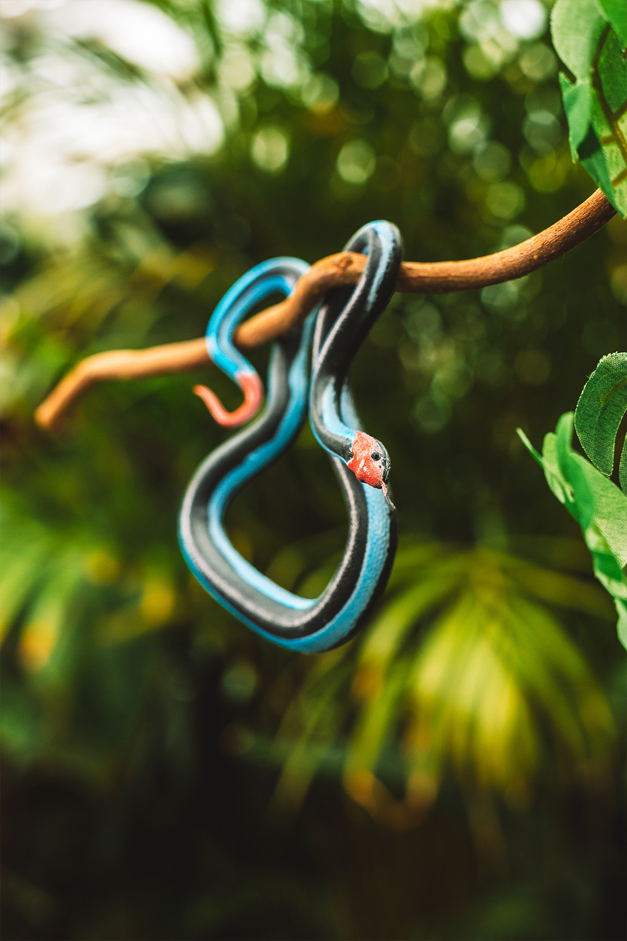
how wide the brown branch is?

11 millimetres

